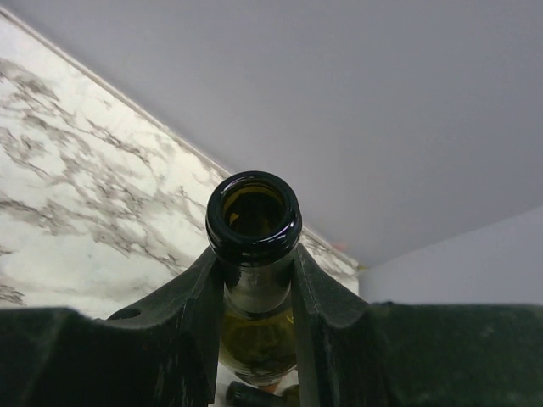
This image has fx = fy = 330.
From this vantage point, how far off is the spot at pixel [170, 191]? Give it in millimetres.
523 mm
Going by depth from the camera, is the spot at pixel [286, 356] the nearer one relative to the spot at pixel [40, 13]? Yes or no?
yes
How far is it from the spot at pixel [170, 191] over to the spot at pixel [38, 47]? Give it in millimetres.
276 mm
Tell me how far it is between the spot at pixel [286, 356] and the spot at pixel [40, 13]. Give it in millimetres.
579 mm
